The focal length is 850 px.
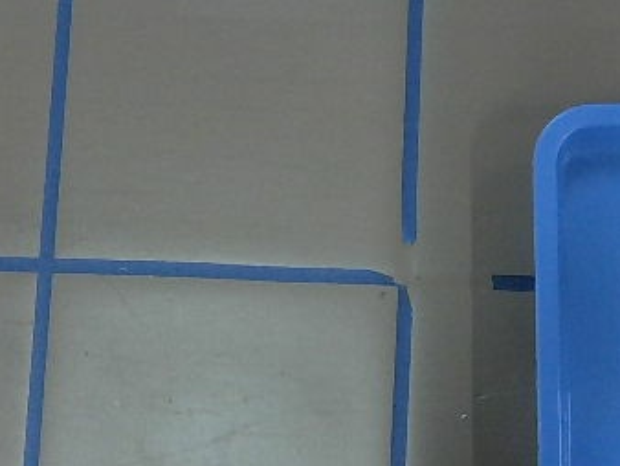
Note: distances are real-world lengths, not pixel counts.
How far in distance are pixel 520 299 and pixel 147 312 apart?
9.68 inches

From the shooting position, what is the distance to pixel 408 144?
56.3 centimetres

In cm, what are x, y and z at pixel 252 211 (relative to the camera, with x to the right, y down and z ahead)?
(-3.8, -1.4, 57.0)

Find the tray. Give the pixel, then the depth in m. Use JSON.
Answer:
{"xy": [547, 340], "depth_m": 0.510}

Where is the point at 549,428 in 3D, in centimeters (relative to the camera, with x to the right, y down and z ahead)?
(14.4, 11.8, 50.5)

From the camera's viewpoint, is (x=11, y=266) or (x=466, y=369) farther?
(x=11, y=266)

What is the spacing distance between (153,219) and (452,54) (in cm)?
22.9

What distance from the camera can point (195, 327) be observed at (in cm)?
56.6

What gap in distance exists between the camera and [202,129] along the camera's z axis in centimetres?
57.8

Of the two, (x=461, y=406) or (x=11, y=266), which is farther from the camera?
(x=11, y=266)

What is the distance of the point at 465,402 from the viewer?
1.788 ft

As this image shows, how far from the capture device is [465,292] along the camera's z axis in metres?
0.551

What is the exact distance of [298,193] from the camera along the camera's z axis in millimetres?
568

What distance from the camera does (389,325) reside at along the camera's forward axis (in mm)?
554

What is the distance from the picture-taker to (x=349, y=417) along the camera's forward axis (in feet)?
1.809

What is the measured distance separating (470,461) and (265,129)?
25.6cm

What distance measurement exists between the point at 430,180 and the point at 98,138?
0.745 feet
